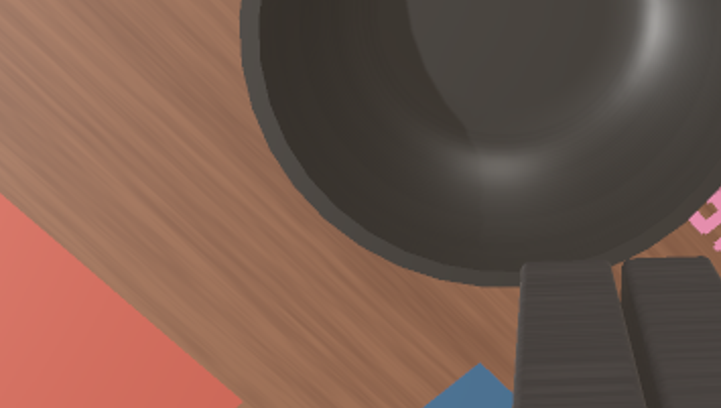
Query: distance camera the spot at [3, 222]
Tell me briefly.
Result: 24.6cm or so.
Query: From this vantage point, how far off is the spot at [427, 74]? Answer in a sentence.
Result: The camera is 22.6cm from the spot at [427, 74].
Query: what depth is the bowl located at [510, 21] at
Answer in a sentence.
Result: That's 22.1cm.
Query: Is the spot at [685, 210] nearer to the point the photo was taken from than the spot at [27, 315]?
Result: Yes
